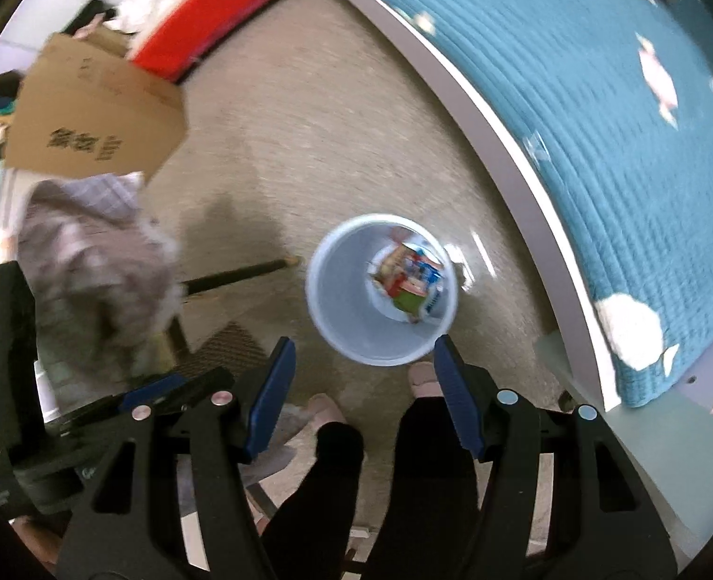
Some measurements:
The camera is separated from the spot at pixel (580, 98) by 7.4 inches.
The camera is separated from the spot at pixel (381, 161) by 27.7 inches.
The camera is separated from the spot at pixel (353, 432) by 28.5 inches.
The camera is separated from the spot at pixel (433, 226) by 26.6 inches.
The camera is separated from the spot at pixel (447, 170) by 25.6 inches.
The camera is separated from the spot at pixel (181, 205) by 38.2 inches.
